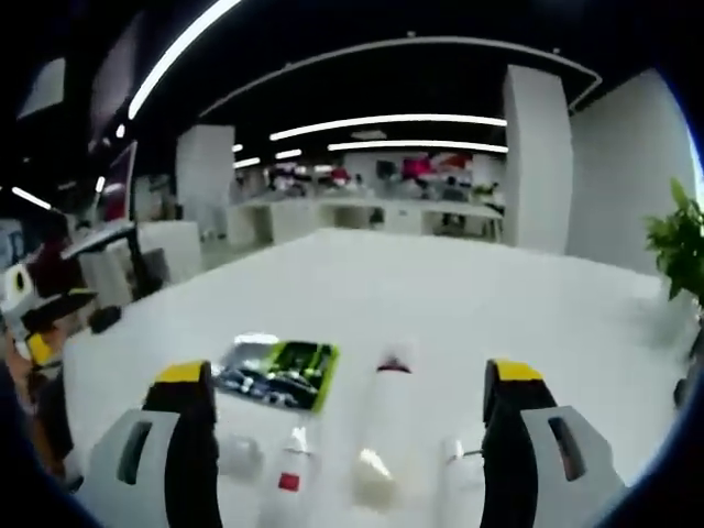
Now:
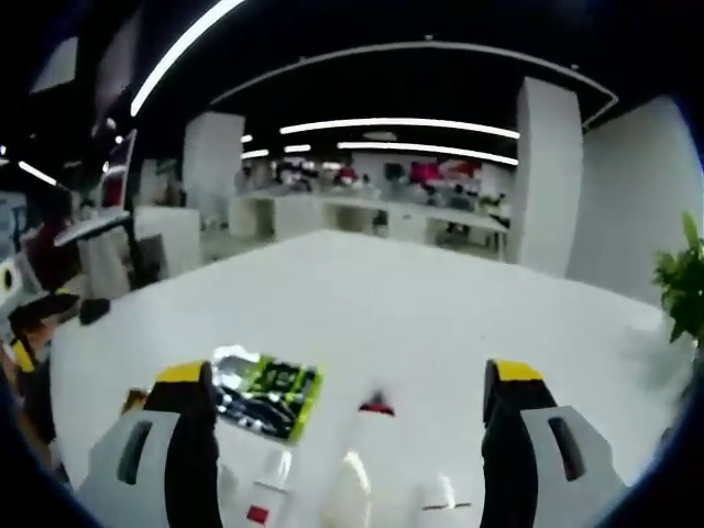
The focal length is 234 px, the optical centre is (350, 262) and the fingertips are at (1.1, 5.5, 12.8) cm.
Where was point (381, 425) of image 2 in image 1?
[399, 383]
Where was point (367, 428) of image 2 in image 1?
[386, 388]
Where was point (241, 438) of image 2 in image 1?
[265, 413]
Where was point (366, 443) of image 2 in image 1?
[386, 405]
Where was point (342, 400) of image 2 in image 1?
[359, 371]
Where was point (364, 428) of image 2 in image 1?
[383, 389]
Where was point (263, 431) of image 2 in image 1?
[287, 405]
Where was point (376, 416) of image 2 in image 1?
[394, 374]
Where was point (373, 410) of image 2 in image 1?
[390, 369]
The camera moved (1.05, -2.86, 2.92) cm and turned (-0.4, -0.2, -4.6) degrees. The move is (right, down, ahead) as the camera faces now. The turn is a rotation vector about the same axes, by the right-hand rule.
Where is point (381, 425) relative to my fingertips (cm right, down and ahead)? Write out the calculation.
Same point in image 1: (399, 383)
Lens distortion: too large to triangulate
Estimated depth ≈ 18.2 cm
Right of the camera ≈ 3.0 cm
Down from the camera ≈ 15.5 cm
From the fingertips = (right, down, depth) − fingertips = (3.0, 15.5, 18.2) − (1.1, 5.5, 12.8) = (1.9, 10.0, 5.4) cm
Between the fingers? no
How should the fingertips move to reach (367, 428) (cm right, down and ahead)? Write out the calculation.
Same point in image 1: (386, 388)
Lens distortion: too large to triangulate
Estimated depth ≈ 18.2 cm
Right of the camera ≈ 1.7 cm
Down from the camera ≈ 15.8 cm
From the fingertips = (right, down, depth) − fingertips = (1.7, 15.8, 18.2) − (1.1, 5.5, 12.8) = (0.6, 10.3, 5.4) cm
Between the fingers? no
